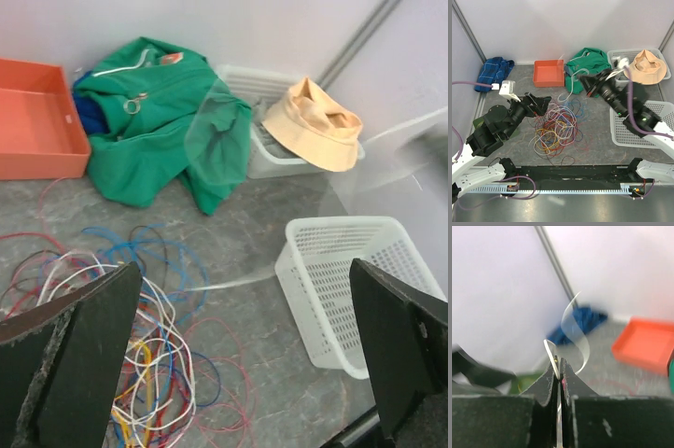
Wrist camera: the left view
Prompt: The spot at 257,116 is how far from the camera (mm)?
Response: About 788mm.

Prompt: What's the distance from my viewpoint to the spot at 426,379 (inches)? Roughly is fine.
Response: About 3in.

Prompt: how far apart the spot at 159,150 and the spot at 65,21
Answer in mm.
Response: About 258mm.

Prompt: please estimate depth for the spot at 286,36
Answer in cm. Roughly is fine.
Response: About 79cm.

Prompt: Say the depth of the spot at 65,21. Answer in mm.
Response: About 602mm.

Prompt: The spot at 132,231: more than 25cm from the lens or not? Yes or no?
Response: Yes.

